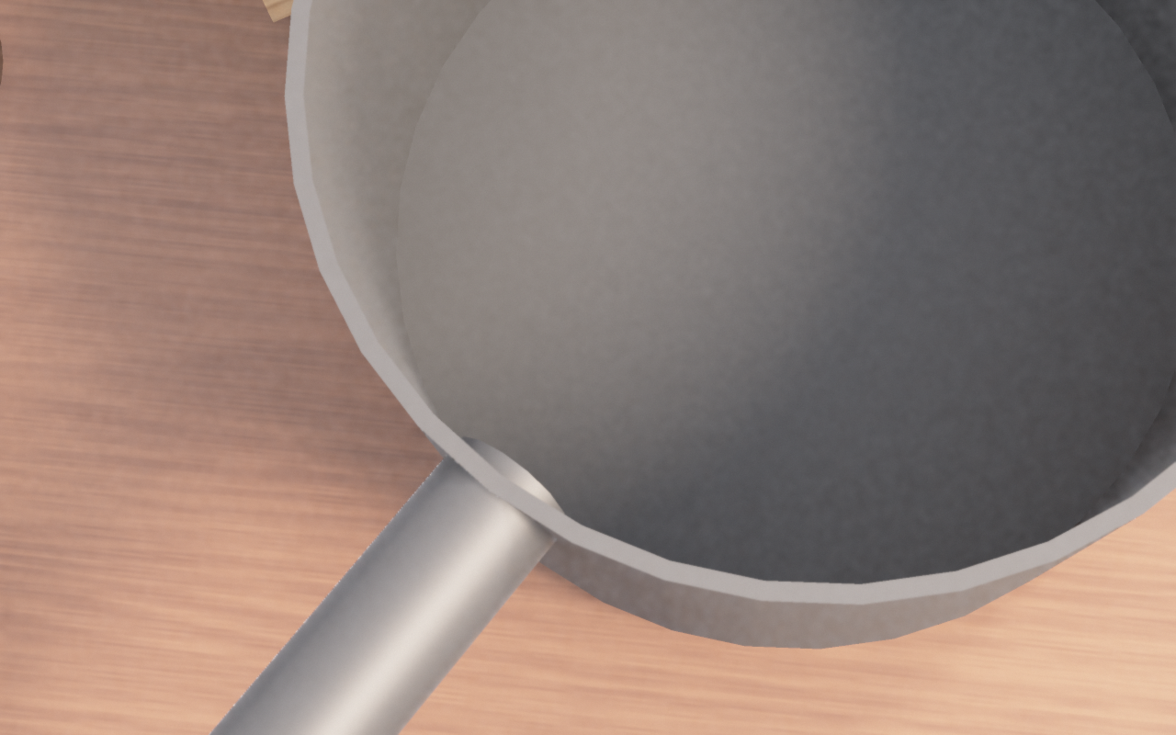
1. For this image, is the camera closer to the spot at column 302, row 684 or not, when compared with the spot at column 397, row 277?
Yes
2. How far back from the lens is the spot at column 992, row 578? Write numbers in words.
Thirty-one centimetres
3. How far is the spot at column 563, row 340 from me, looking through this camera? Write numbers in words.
Forty-one centimetres
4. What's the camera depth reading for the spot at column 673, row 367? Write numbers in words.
Forty-one centimetres
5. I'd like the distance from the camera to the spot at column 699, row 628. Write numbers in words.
Thirty-nine centimetres
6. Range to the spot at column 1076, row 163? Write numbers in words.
Forty-two centimetres
